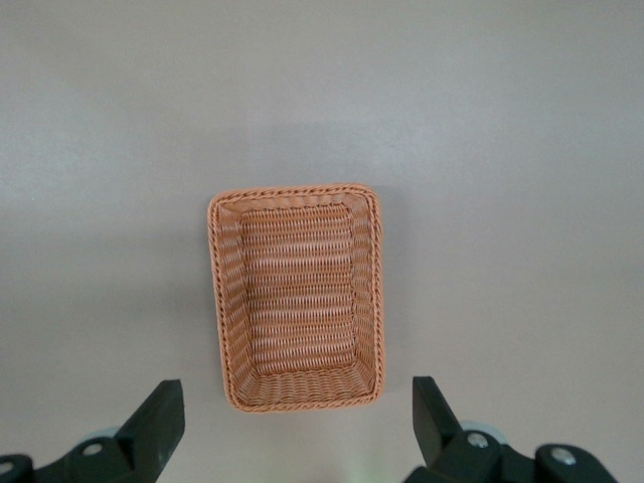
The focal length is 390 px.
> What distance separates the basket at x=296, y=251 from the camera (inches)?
24.2 in
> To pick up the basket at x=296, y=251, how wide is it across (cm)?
24.1 cm
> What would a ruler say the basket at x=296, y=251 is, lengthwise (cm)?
33.8 cm
